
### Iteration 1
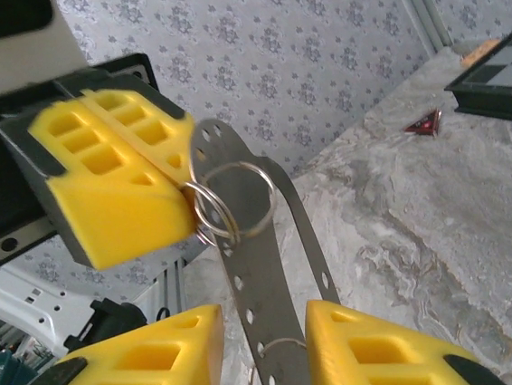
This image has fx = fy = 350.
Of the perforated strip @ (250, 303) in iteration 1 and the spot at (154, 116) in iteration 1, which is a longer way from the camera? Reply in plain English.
The spot at (154, 116) in iteration 1 is further away.


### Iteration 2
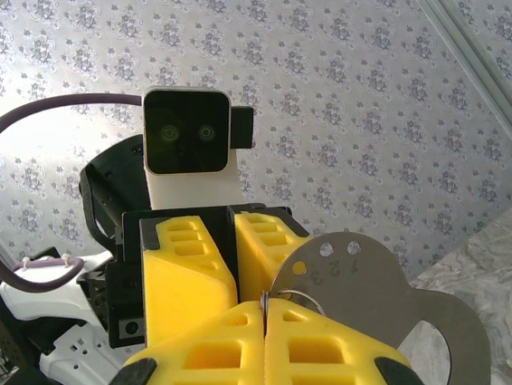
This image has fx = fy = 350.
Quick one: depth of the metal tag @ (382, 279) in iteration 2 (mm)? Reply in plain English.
Approximately 108 millimetres.

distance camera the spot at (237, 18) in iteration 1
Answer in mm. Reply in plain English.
Maybe 655 millimetres.

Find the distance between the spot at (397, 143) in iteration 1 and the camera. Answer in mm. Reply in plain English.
I'd say 566 millimetres.

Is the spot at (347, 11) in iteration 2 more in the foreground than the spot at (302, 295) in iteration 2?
nope

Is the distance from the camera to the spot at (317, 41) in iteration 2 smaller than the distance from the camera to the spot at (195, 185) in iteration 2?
nope

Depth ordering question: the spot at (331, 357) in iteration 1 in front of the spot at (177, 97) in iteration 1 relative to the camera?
yep

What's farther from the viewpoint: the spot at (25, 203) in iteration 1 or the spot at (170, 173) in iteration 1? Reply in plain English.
The spot at (25, 203) in iteration 1 is more distant.

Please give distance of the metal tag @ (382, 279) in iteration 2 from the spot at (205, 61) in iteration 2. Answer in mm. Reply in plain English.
About 696 millimetres, straight-line.

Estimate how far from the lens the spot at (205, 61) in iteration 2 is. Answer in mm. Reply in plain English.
721 millimetres or so.

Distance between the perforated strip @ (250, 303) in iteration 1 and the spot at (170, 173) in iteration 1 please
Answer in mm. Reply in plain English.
44 millimetres

